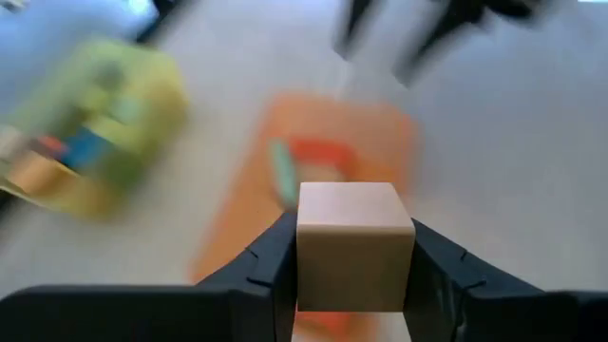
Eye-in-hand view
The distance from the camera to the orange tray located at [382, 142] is 11.3 inches.
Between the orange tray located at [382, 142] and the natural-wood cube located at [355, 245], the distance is 8.7 inches.
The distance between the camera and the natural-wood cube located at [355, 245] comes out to 3.1 inches.
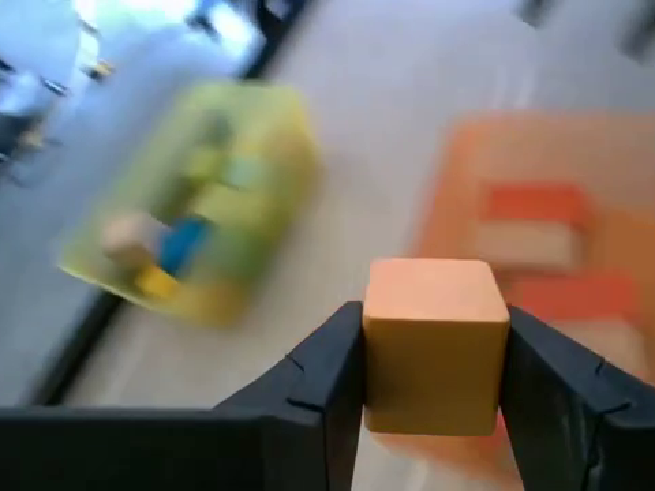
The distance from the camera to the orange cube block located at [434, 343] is 3.4 inches.
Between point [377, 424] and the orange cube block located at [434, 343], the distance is 0.9 inches.
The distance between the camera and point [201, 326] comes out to 13.5 inches.
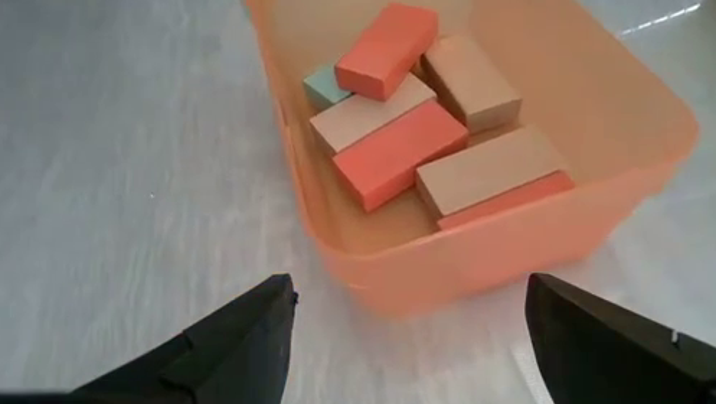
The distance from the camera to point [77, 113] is 11.8 inches.
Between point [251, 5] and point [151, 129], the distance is 4.1 inches.
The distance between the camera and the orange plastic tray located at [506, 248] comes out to 6.1 inches.
